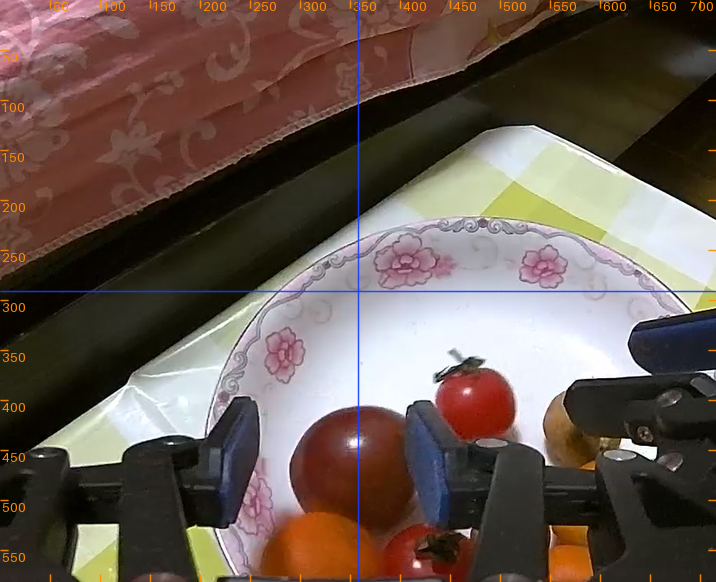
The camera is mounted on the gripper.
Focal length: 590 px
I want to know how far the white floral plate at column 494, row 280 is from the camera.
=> 24.3 cm
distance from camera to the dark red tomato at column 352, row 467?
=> 16.6 cm
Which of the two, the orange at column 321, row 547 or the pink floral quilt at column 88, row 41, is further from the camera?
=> the pink floral quilt
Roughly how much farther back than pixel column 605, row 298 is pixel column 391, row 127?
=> 5.7 cm
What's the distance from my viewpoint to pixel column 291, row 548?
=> 14.5 cm
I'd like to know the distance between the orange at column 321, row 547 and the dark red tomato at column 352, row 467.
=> 2.7 cm
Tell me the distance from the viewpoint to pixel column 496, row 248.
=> 24.2 cm
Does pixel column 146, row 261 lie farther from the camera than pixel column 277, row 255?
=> no
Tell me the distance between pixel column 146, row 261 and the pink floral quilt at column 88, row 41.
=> 8.9 cm
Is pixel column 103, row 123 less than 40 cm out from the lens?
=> yes
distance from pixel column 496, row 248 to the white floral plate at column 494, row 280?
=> 1.3 cm
